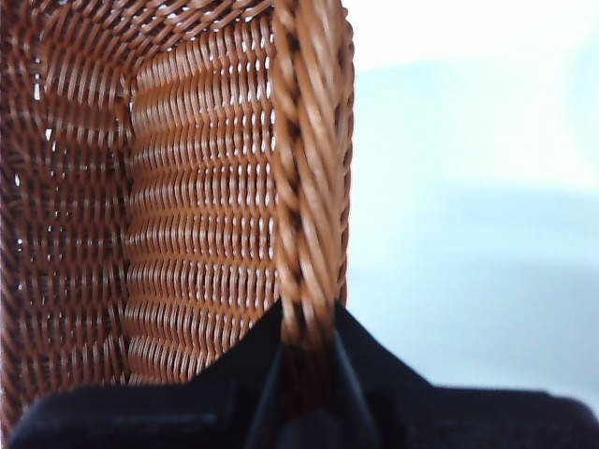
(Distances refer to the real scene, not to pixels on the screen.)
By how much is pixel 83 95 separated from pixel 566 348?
12.71 inches

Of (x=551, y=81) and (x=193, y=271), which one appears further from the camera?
(x=551, y=81)

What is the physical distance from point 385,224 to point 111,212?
0.188 meters

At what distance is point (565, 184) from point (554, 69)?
9.1cm

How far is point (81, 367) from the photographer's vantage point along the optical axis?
0.256 m

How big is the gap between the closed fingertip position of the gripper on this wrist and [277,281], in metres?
0.067

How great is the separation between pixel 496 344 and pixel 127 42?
28.4 cm

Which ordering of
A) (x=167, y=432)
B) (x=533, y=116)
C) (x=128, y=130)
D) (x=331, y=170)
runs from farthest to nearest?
1. (x=533, y=116)
2. (x=128, y=130)
3. (x=331, y=170)
4. (x=167, y=432)

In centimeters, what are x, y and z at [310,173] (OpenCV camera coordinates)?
(0.1, -1.4, 11.9)

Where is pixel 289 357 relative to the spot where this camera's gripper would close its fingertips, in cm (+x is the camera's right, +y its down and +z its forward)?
(-0.5, 1.2, -1.5)

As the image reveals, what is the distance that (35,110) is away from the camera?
24.2 cm

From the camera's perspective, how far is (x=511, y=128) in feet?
0.990

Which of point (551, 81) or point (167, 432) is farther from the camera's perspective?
point (551, 81)

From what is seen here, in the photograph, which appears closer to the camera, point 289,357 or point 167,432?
point 167,432

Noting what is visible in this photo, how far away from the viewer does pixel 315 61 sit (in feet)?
0.388

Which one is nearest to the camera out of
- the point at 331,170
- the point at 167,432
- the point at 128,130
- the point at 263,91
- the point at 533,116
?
the point at 167,432

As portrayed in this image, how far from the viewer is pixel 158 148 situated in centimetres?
25.2

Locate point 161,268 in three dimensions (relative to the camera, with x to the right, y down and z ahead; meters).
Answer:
(-0.086, 0.027, 0.250)

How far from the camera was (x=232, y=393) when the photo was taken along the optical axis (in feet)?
0.215

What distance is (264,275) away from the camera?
20.4 cm

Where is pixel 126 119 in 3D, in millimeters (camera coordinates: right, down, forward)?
(-115, -66, 270)

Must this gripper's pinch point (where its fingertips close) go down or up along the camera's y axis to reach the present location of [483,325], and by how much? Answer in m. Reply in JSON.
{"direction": "down", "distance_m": 0.039}

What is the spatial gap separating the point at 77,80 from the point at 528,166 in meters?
0.294

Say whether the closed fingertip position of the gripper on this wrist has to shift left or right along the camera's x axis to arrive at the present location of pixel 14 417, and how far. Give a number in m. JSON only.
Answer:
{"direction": "left", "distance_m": 0.037}

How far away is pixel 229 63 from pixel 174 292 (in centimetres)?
13.0

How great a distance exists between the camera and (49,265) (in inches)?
9.78

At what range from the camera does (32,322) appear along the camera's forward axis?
241mm
